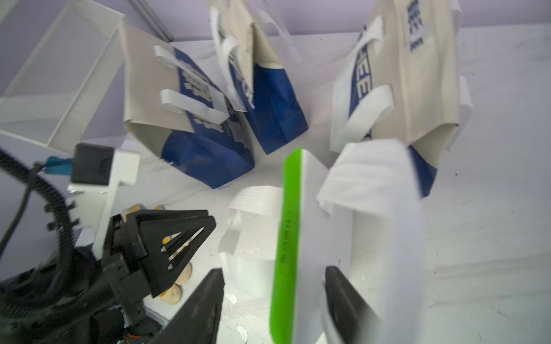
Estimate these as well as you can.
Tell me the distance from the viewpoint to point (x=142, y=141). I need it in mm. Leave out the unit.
256
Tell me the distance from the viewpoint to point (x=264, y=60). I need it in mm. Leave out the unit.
264
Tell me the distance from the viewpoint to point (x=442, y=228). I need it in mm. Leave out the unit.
324
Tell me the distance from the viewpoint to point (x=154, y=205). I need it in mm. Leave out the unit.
492
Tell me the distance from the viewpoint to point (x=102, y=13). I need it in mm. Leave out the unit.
458
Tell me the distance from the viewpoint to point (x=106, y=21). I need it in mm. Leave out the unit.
478
